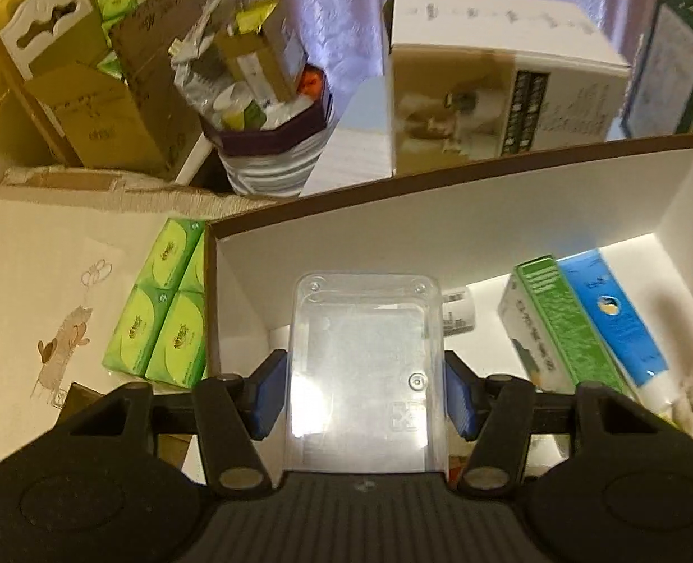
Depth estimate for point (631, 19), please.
Approx. 33.0 inches.

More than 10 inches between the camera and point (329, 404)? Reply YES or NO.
NO.

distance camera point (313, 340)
Approx. 5.8 inches.

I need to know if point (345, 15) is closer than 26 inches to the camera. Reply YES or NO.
NO.

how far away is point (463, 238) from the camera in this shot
Approx. 9.7 inches.

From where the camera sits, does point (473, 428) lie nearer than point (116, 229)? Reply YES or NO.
YES.

